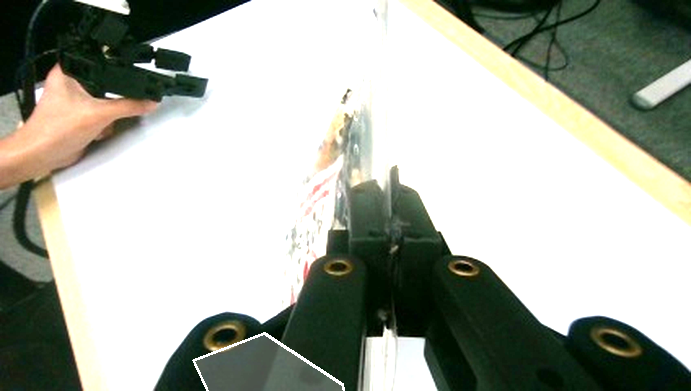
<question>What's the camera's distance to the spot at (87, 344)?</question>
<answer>31.4 centimeters</answer>
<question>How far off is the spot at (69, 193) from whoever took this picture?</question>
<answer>38.4 centimeters</answer>
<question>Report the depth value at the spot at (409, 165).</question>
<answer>37.8 centimeters</answer>
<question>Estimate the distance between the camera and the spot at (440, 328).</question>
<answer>7.4 centimeters</answer>
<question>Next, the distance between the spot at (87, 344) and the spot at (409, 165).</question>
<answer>34.9 centimeters</answer>
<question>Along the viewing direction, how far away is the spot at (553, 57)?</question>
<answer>129.0 centimeters</answer>
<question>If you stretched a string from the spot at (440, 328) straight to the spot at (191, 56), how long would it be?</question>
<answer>48.0 centimeters</answer>
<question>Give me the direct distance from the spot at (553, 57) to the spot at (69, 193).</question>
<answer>149.1 centimeters</answer>
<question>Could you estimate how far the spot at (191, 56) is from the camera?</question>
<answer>45.0 centimeters</answer>
